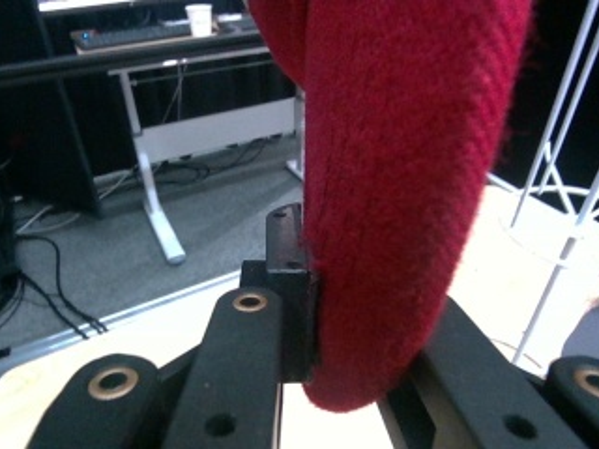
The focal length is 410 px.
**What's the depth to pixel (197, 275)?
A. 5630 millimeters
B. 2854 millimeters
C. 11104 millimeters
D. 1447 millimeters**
D.

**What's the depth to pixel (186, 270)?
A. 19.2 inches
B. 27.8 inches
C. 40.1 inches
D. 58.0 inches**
D.

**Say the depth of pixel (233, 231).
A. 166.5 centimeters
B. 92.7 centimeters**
A.

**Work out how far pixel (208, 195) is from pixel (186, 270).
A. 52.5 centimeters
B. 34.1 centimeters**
A.

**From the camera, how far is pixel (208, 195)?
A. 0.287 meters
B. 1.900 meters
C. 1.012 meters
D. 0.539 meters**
B.

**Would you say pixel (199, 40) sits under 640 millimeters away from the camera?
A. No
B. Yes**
A.

